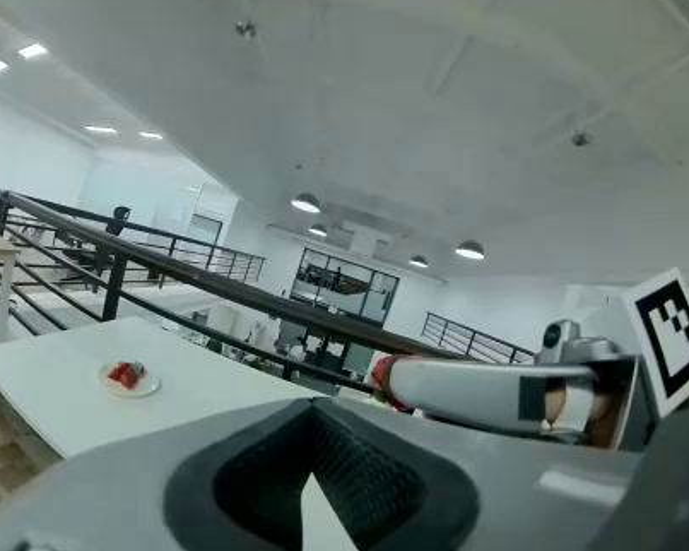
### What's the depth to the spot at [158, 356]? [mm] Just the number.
632

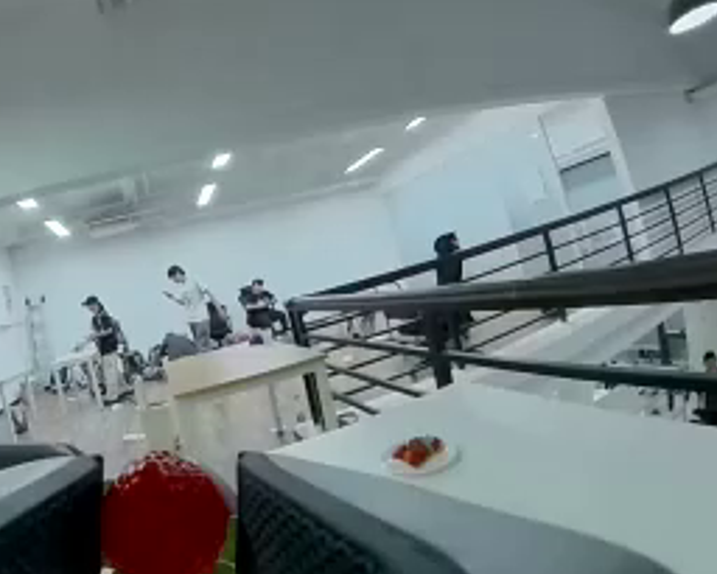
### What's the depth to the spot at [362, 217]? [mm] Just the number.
6385

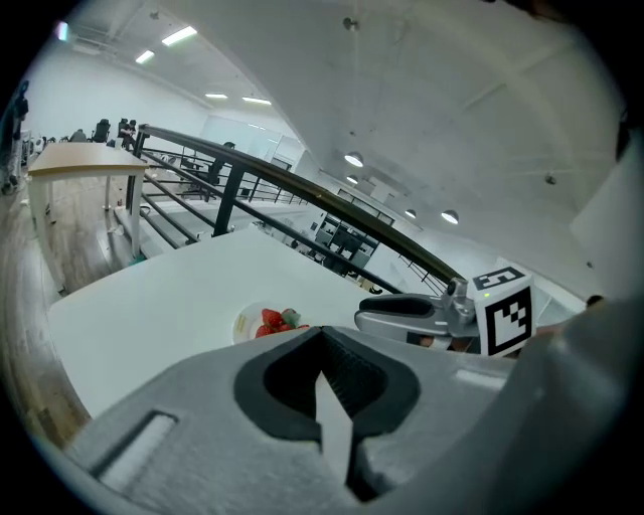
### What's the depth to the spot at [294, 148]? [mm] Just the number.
5166

